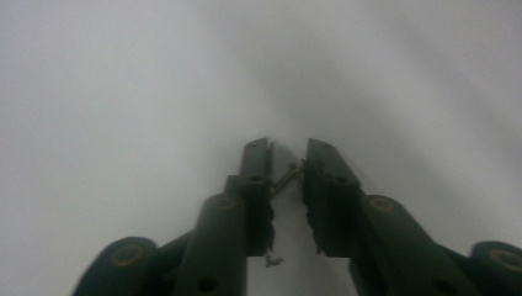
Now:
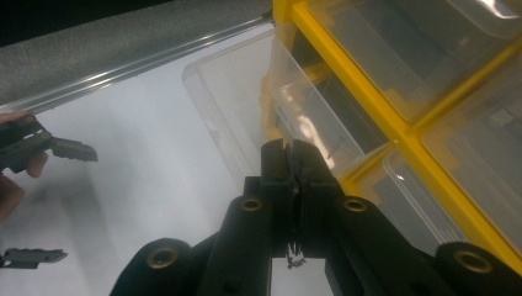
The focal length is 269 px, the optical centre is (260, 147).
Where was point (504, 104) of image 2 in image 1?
out of view
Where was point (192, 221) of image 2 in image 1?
out of view
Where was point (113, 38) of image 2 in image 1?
out of view
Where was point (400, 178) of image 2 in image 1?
out of view
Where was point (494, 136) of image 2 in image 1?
out of view
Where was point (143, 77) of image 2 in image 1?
out of view
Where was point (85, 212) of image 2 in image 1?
out of view
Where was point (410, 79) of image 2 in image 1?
out of view
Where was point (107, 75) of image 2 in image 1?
out of view
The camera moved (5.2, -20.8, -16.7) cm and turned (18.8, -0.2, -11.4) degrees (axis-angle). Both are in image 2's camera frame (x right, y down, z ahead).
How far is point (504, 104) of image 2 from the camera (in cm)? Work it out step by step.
In image 1: out of view, so can't triangulate
Estimated depth ≈ 10.8 cm
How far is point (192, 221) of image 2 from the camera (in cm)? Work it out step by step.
In image 1: out of view, so can't triangulate
Estimated depth ≈ 33.7 cm
